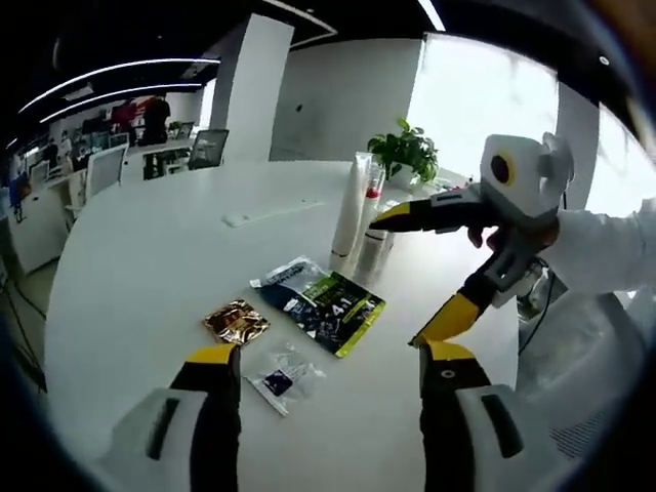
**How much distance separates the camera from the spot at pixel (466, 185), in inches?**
Around 53.4 inches

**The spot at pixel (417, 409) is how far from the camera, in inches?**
Around 6.5 inches

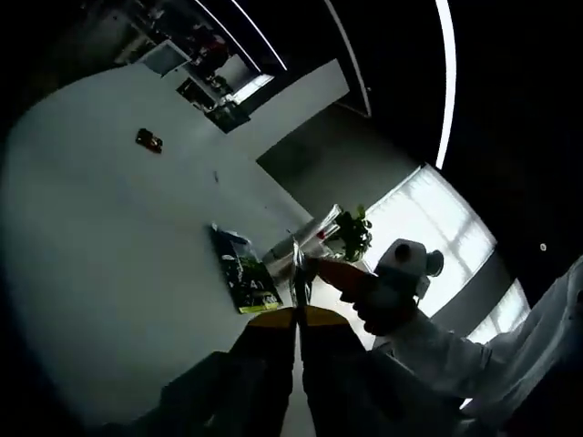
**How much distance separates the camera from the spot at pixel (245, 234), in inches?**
Around 15.8 inches

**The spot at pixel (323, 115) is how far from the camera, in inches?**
Around 144.8 inches

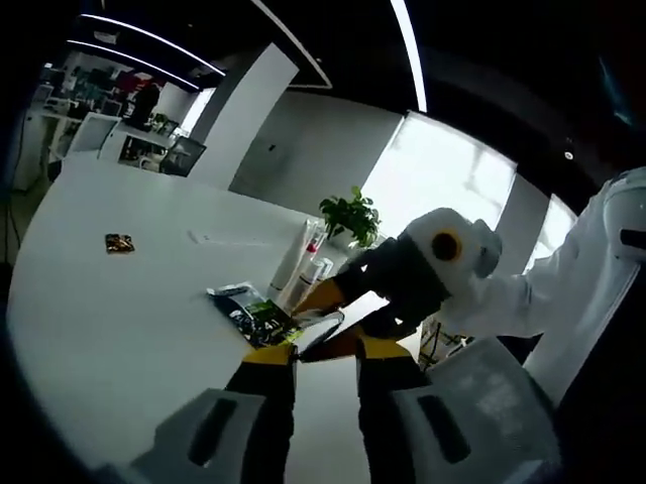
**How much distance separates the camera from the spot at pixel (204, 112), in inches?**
Around 89.5 inches

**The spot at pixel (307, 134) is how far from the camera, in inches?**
Around 121.4 inches

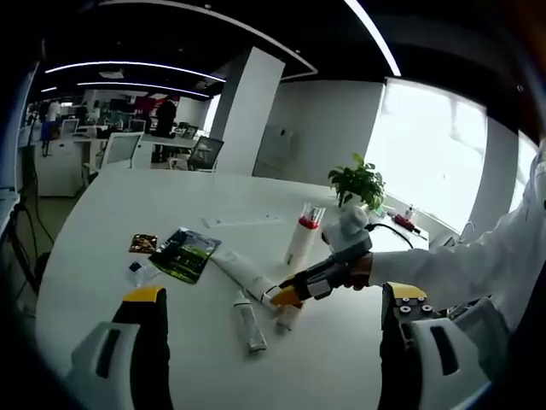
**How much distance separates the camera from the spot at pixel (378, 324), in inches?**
Around 10.8 inches

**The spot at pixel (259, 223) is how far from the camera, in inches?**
Around 23.3 inches

